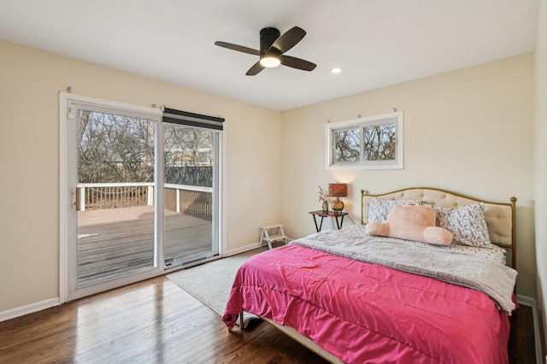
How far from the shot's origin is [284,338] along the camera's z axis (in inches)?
84.6

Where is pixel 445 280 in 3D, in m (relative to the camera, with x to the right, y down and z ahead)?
(1.18, 0.68, 1.73)

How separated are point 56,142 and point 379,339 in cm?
338

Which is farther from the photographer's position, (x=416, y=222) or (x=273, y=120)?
(x=273, y=120)

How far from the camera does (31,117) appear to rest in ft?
8.20

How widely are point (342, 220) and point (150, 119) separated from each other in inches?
126

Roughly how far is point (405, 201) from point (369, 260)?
1.49 m

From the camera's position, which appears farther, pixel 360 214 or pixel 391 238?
pixel 360 214

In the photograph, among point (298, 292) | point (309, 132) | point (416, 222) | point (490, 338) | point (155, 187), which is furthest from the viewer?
point (309, 132)

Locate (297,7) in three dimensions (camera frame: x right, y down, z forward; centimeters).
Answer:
(18, -131, 189)

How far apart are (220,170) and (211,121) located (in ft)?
2.54

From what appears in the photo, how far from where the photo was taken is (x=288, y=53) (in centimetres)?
265

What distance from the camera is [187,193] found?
379 cm

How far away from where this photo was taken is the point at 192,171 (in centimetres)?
382

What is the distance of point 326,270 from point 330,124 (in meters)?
2.89

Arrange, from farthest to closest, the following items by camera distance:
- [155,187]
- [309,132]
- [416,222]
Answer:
1. [309,132]
2. [155,187]
3. [416,222]

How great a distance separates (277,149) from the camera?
5008 millimetres

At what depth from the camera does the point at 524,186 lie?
8.67 feet

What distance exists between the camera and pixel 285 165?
5.01 m

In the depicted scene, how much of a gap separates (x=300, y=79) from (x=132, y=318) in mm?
3310

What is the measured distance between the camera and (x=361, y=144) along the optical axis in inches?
156

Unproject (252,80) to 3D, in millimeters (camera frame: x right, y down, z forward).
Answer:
(-282, -1363, 3396)
